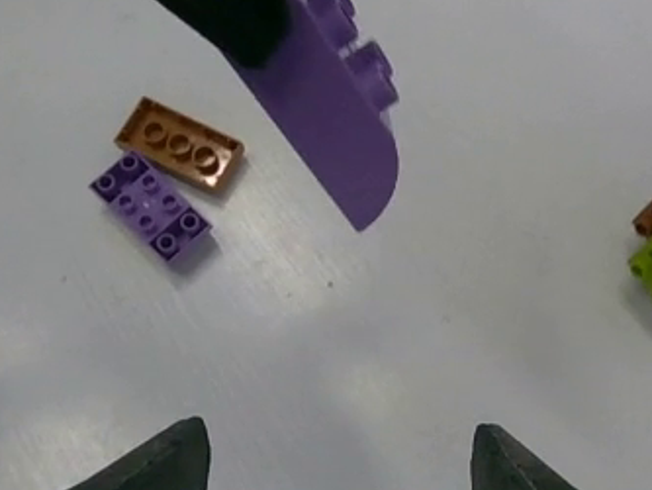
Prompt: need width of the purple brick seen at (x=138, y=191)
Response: 30 millimeters

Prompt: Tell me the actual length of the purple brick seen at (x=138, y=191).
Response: 61 millimeters

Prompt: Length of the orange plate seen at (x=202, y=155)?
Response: 66 millimeters

